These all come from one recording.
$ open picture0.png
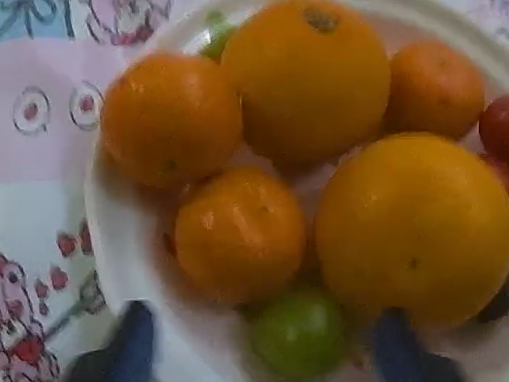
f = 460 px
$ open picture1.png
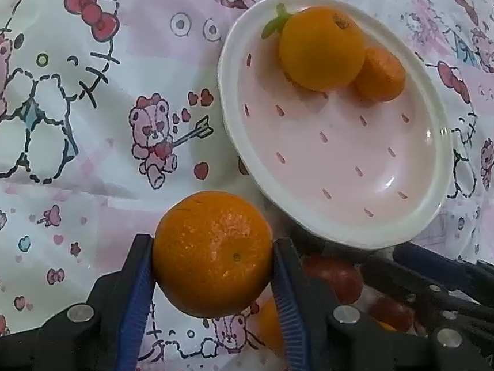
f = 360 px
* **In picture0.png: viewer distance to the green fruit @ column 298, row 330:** 13.3 cm
